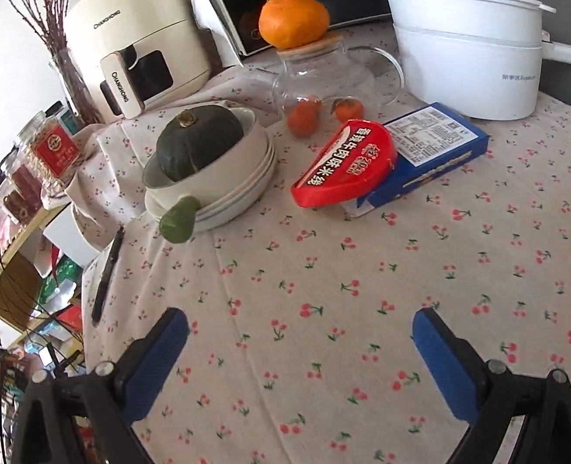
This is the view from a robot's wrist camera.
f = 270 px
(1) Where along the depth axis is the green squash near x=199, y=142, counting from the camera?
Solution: 24.2 cm
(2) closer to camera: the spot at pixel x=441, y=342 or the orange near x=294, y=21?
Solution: The spot at pixel x=441, y=342
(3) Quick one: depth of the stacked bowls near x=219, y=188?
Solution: 24.3 cm
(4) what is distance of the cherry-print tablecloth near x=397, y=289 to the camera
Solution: 17.9 cm
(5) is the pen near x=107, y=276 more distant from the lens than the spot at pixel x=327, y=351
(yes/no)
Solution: Yes
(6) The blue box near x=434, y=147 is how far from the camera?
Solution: 22.0 cm
